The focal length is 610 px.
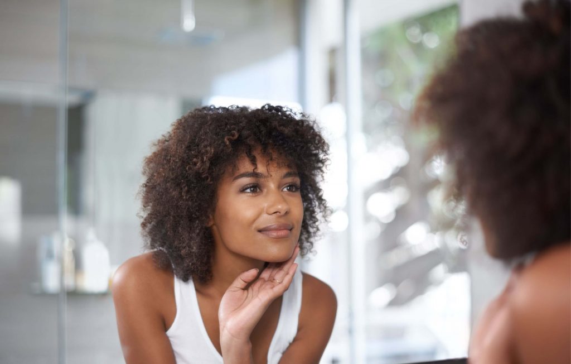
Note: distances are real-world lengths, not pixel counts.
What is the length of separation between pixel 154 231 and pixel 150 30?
114 centimetres

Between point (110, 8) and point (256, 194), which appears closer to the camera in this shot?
point (256, 194)

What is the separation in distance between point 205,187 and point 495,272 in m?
0.78

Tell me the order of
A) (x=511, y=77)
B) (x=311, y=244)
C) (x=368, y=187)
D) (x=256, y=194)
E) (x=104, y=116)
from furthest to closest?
(x=368, y=187)
(x=104, y=116)
(x=311, y=244)
(x=256, y=194)
(x=511, y=77)

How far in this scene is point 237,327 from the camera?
2.97 feet

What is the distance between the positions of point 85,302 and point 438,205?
1.76 meters

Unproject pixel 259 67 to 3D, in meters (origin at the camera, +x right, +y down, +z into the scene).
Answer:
(-0.10, -0.41, 2.20)

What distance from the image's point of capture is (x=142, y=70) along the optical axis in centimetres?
195

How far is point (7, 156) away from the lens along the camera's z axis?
5.57 feet

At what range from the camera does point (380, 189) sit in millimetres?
3027

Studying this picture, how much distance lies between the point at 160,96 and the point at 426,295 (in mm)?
1874

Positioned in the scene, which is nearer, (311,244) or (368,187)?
(311,244)

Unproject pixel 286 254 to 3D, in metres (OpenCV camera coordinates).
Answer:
(0.00, 0.11, 0.96)

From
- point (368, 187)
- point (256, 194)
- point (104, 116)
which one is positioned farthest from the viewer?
point (368, 187)

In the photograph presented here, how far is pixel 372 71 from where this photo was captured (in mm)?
3131

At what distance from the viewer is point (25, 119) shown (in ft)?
5.59

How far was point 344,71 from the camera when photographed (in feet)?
7.98

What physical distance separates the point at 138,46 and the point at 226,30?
0.34m

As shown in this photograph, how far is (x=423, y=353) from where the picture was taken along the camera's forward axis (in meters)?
3.12

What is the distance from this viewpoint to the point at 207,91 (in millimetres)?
2068

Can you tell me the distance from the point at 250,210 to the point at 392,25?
2328mm

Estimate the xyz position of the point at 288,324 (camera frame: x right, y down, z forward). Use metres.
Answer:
(0.01, 0.25, 1.05)
